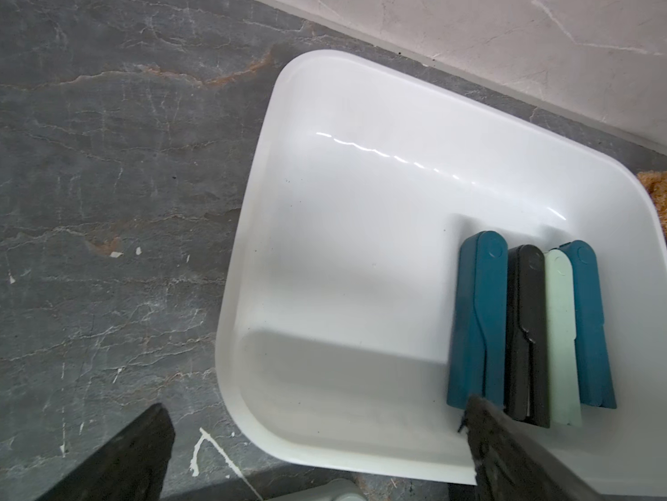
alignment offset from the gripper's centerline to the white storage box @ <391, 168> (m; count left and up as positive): -0.066, 0.029
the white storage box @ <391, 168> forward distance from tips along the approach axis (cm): 22.2
